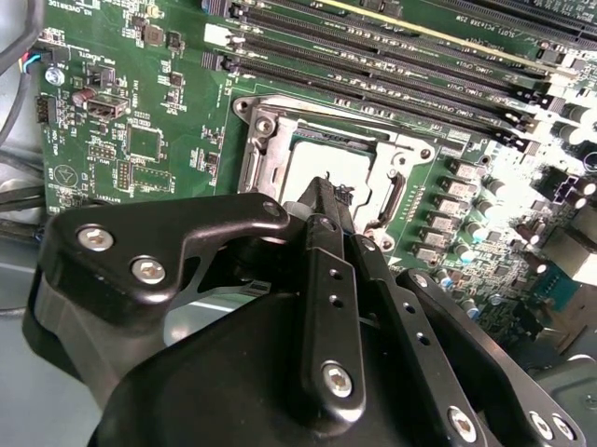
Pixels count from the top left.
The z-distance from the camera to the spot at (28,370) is 16.5 centimetres.
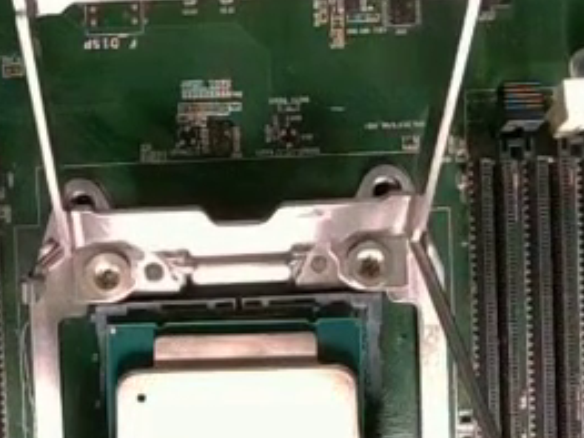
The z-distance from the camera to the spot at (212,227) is 15.0 centimetres.
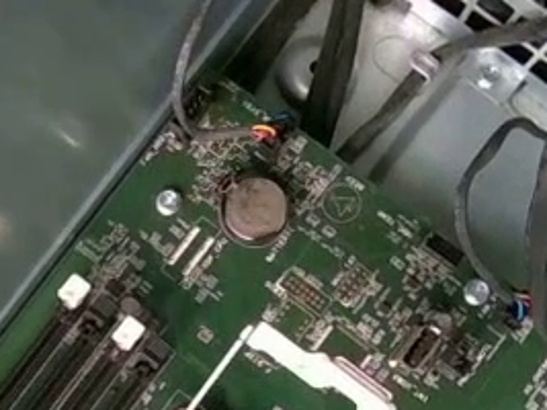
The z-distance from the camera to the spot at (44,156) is 19.7 centimetres.
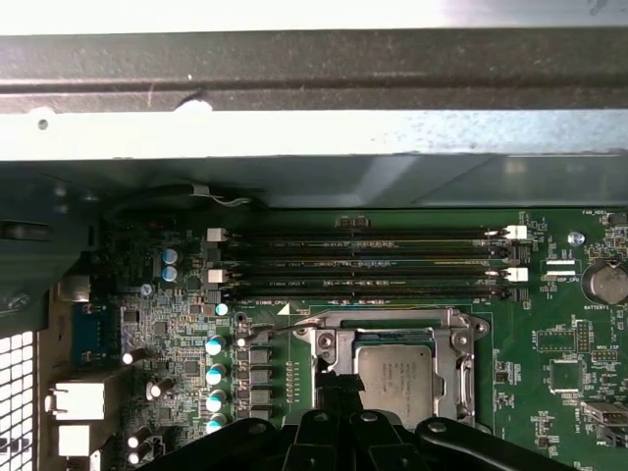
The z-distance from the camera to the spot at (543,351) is 20.3 centimetres.
